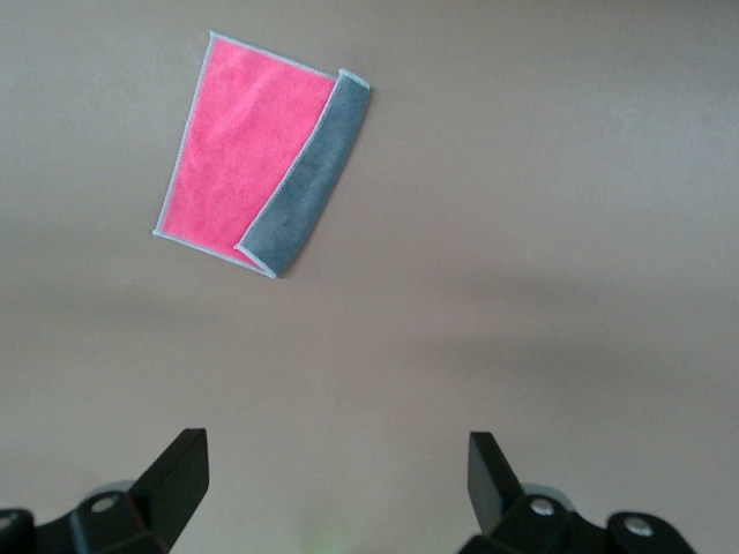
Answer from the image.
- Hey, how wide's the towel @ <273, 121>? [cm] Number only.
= 18.2
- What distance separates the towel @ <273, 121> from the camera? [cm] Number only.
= 51.1
